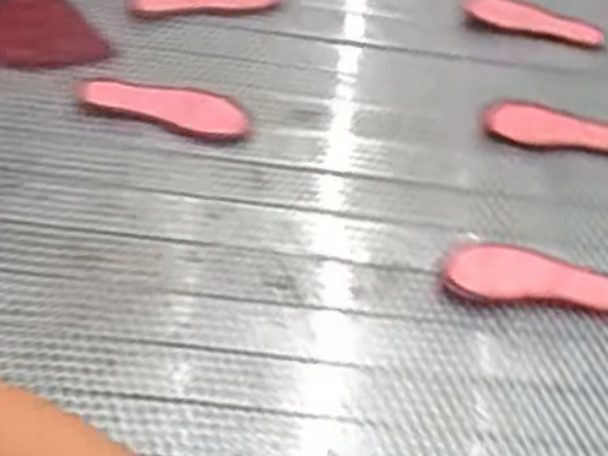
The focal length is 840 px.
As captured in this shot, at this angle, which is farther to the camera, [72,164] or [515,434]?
[72,164]

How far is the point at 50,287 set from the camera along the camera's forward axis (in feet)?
3.101

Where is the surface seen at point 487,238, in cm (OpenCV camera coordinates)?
(22.1, 1.3, 101.2)

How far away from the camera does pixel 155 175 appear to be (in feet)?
3.420

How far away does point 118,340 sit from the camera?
91.1cm

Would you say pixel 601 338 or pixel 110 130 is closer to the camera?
pixel 601 338

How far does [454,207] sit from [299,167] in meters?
0.201

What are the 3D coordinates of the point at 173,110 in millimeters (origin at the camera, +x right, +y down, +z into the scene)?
(-168, -150, 1088)

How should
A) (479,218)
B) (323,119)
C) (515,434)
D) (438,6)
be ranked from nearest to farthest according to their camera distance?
1. (515,434)
2. (479,218)
3. (323,119)
4. (438,6)

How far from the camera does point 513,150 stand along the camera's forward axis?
109.2 centimetres

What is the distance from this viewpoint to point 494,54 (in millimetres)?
1204

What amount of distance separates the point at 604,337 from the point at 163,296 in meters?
0.505

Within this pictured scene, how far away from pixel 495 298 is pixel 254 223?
29.9cm

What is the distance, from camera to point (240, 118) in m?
1.121

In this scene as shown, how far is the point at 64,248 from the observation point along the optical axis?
97.7cm

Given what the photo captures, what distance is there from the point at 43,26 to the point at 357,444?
2.328 feet

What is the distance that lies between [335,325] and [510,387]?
0.676 ft

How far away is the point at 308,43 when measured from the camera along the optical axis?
3.961 ft

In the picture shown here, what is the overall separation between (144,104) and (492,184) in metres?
0.458

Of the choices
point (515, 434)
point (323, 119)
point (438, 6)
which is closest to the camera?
point (515, 434)

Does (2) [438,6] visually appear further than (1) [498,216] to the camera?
Yes

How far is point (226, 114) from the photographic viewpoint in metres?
1.115

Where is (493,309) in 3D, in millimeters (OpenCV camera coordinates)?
(218, 94, 968)
